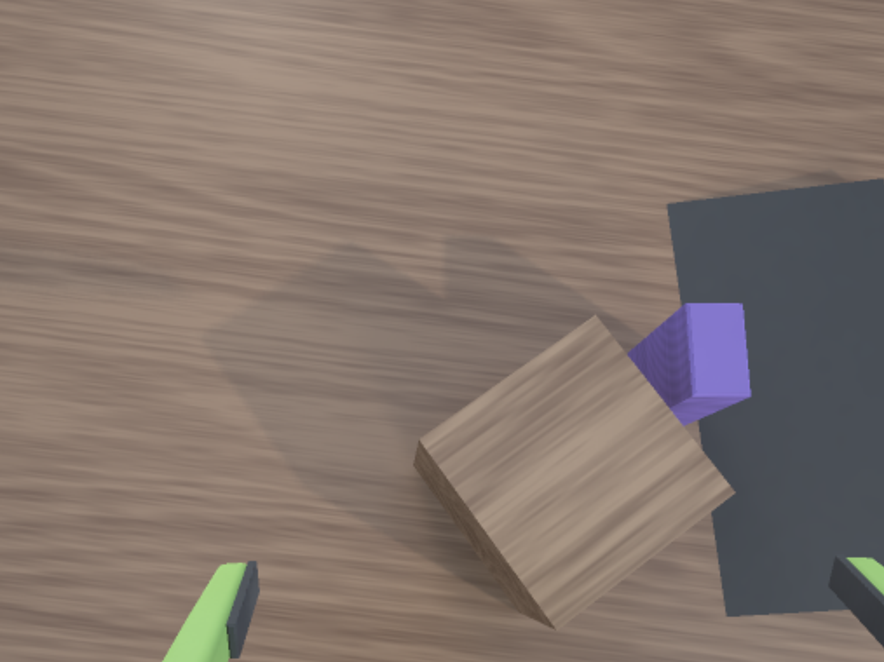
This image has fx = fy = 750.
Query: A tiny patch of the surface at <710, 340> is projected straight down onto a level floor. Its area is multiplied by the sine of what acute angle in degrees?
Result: 90 degrees
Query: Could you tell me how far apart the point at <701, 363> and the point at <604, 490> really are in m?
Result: 0.047 meters
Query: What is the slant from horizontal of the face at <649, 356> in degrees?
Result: 90 degrees
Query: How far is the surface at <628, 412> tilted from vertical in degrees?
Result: 90 degrees
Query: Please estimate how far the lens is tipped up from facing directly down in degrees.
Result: 17 degrees
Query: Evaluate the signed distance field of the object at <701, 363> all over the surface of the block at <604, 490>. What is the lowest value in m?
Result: 0.009 meters
